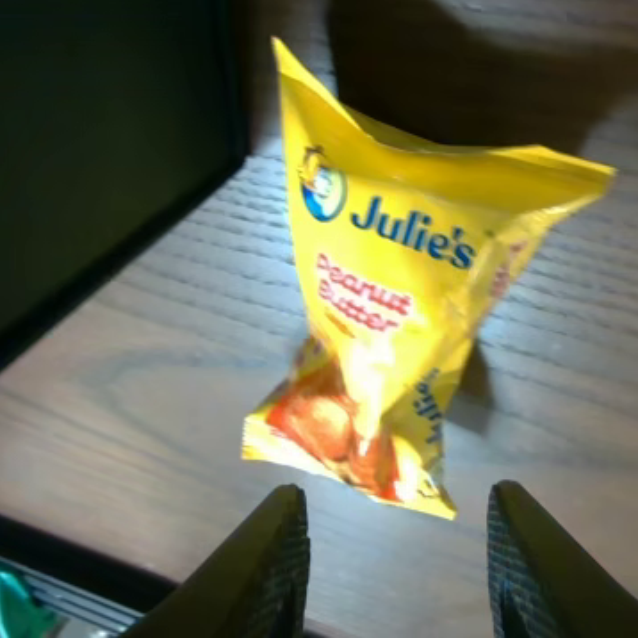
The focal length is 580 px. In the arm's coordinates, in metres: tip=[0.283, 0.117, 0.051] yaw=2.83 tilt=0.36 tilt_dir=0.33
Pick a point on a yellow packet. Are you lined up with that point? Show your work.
Yellow packet: at (421, 216)
Spot straight below the gripper: (439, 383)
Gap right in the image ≈ -0.006 m
Gap up in the image ≈ 0.037 m
Image right, in the arm's axes = (cos(yaw), sin(yaw)) = (cos(2.83), sin(2.83)) = (-0.952, 0.307)
Image up, in the arm's axes = (-sin(yaw), cos(yaw)) = (-0.307, -0.952)
Move = gap right × image right + gap up × image up = -0.006 × (-0.952, 0.307) + 0.037 × (-0.307, -0.952) = (-0.006, -0.037) m
Target = tip + move = (0.283, 0.117) + (-0.006, -0.037) = (0.277, 0.080) m
Length of the move = √((-0.006)² + (-0.037)²) = 0.037 m
Lined up (within 0.02 m)? 0.037 ≥ 0.02, so no
